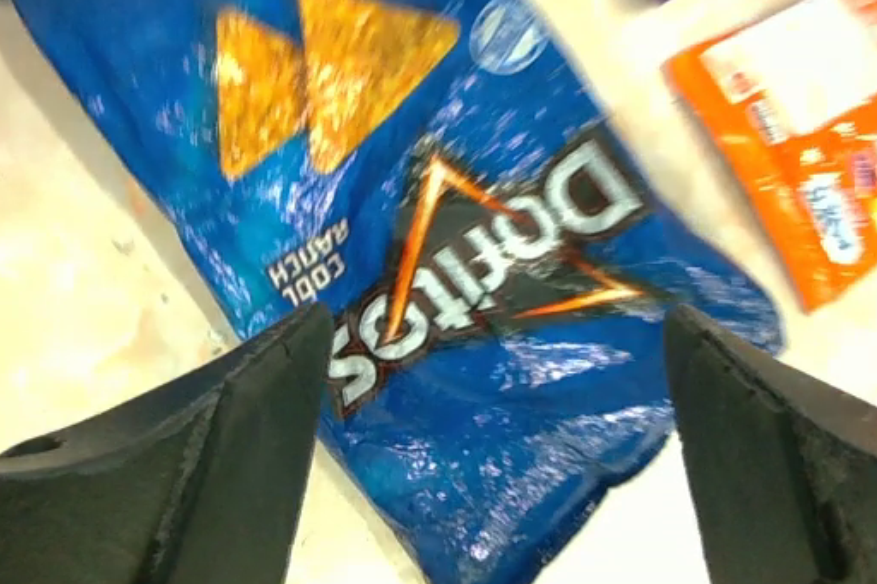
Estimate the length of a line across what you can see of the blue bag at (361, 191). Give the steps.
Real size ≈ 15.6 cm
Edges: (218, 298), (556, 47)
Apparent size = sqrt((556 - 218)^2 + (298 - 47)^2) = 421 px
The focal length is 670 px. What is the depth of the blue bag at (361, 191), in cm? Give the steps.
Depth = focal length * real size / apparent size = 670 * 15.6 / 421 = 24.8 cm
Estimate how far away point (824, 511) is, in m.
0.075
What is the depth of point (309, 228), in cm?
24.1
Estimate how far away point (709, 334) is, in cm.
12.1
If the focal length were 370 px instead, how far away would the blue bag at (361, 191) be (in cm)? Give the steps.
Depth = focal length * real size / apparent size = 370 * 15.6 / 421 = 13.7 cm
